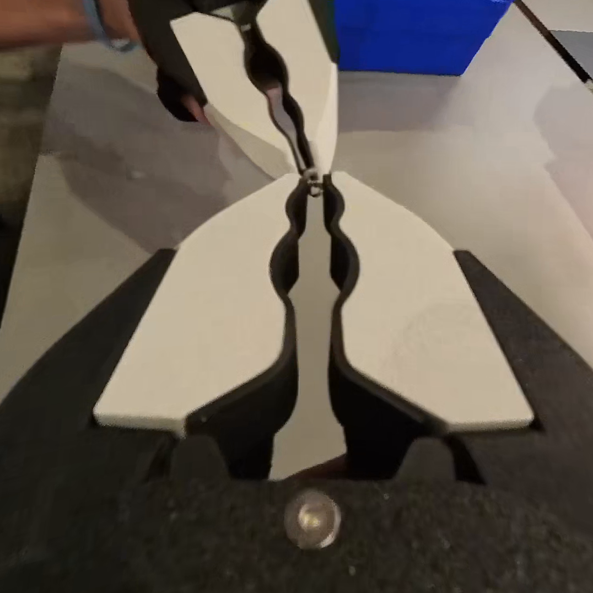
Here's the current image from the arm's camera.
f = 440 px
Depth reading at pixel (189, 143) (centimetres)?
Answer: ~35.5 centimetres
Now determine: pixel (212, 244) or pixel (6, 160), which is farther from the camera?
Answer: pixel (6, 160)
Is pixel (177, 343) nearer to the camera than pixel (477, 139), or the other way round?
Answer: pixel (177, 343)
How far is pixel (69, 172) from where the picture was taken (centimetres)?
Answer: ~32.5 centimetres
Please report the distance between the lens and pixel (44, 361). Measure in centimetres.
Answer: ~7.6 centimetres
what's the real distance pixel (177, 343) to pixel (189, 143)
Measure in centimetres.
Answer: ~31.7 centimetres
